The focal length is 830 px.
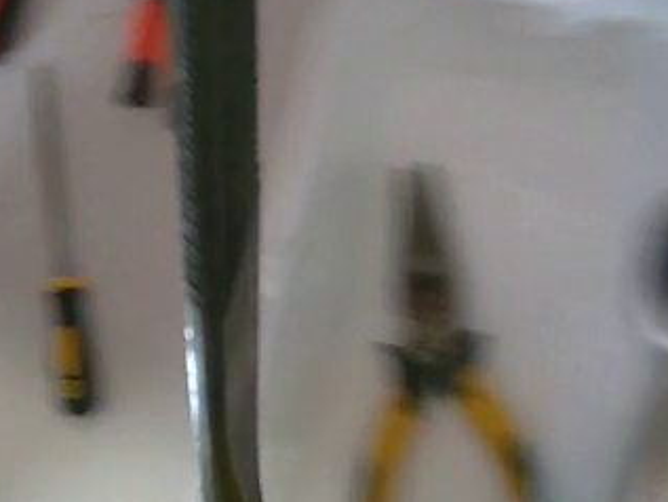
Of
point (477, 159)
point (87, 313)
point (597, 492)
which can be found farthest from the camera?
point (87, 313)

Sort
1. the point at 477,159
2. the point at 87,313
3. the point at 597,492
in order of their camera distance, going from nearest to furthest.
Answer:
the point at 597,492 < the point at 477,159 < the point at 87,313

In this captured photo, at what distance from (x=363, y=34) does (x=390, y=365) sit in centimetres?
13.4

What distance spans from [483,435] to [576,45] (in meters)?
0.141

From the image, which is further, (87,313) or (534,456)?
(87,313)

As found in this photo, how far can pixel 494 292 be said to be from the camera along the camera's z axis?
0.986 ft

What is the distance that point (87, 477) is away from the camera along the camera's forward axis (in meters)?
0.339

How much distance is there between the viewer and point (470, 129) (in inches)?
12.48

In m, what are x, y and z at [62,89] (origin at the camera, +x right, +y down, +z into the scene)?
(-0.129, -0.077, 0.386)

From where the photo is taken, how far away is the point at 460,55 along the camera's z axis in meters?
0.326

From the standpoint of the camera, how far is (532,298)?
0.296 m

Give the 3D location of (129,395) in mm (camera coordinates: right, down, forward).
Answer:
(-86, 61, 341)

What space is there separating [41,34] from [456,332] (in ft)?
0.822

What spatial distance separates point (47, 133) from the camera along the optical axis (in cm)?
38.4

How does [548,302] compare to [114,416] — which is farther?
[114,416]

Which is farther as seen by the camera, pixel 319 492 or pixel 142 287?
pixel 142 287

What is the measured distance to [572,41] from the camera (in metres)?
0.313

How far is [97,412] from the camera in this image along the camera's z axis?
34.3 cm

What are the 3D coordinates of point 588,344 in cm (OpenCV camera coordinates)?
(8.3, 3.2, 28.7)

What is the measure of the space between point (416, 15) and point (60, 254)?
18.3cm

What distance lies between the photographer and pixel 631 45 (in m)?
0.306

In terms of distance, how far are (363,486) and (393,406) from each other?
0.102 ft

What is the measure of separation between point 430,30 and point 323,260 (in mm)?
97
